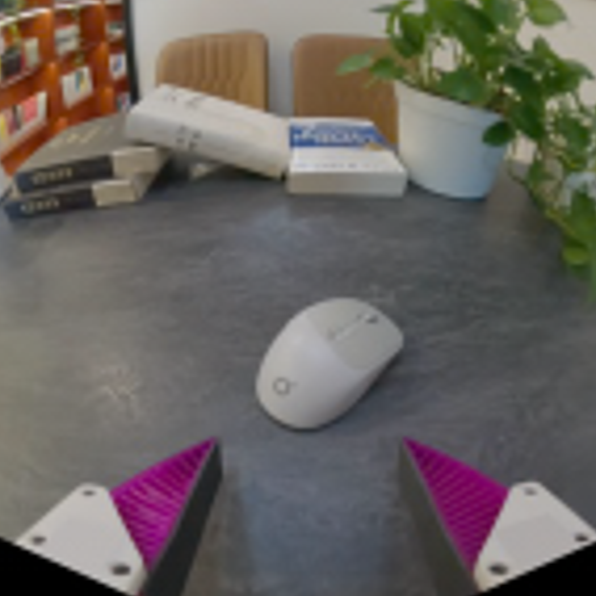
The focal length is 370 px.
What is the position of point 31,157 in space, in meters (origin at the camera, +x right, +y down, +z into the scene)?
(-0.400, -0.211, 0.408)

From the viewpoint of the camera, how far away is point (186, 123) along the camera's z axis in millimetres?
385

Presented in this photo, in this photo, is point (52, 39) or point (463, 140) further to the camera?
point (52, 39)

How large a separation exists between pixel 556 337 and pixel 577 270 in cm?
13.5

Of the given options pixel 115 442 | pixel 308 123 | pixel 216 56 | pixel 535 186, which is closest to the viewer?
pixel 115 442

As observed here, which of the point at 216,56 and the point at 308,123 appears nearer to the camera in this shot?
the point at 308,123

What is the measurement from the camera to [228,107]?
47.5cm

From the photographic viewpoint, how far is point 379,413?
0.226m

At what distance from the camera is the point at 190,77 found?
3.541 ft

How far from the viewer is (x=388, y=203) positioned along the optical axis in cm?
41.1

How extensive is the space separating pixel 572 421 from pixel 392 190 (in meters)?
0.320

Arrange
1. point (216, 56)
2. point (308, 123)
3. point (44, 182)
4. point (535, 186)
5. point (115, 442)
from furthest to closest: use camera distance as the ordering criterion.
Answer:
point (216, 56) → point (308, 123) → point (44, 182) → point (535, 186) → point (115, 442)

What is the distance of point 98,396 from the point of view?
0.751ft

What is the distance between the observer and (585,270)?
337 millimetres

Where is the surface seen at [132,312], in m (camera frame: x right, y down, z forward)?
(-0.139, 0.012, 0.287)

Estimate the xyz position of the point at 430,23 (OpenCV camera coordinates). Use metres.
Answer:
(0.135, -0.285, 0.279)

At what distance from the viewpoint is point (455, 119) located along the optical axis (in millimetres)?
346

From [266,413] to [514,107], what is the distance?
369mm

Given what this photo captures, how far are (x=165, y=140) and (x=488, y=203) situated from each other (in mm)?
415

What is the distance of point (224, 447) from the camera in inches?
8.23

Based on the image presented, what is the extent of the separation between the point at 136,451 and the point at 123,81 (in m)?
3.817

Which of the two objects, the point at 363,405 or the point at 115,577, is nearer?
the point at 115,577

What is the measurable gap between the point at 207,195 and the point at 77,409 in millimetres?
290
